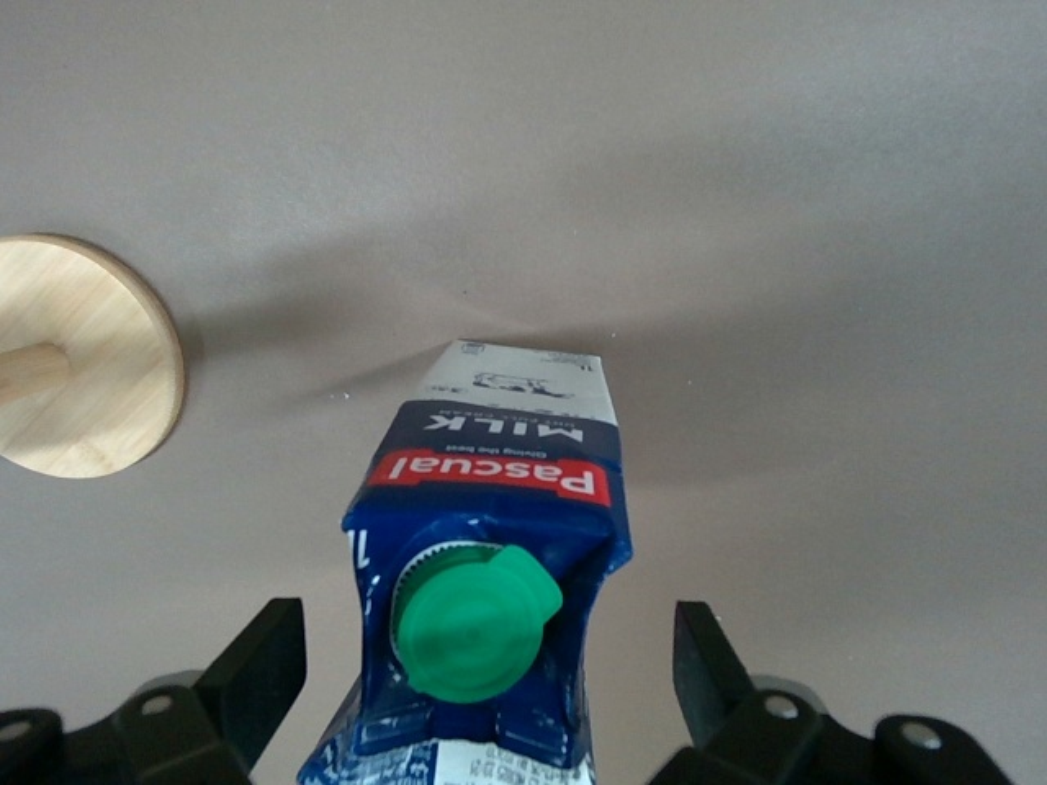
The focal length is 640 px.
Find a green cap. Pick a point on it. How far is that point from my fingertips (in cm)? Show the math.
Where the fingertips would meet: pixel (488, 639), depth ≈ 16.4 cm
Green cap: pixel (475, 609), depth ≈ 12.8 cm
Forward = object depth − fingertip depth = 12.8 − 16.4 = -3.6 cm
Right of the fingertips ≈ 0.0 cm
Down from the fingertips ≈ -2.0 cm
Distance = √(forward² + right² + down²) = √((-3.6)² + 0.0² + (-2.0)²) = 4.1 cm
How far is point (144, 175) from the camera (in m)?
0.297
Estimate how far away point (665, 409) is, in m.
0.324
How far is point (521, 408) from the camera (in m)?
0.212
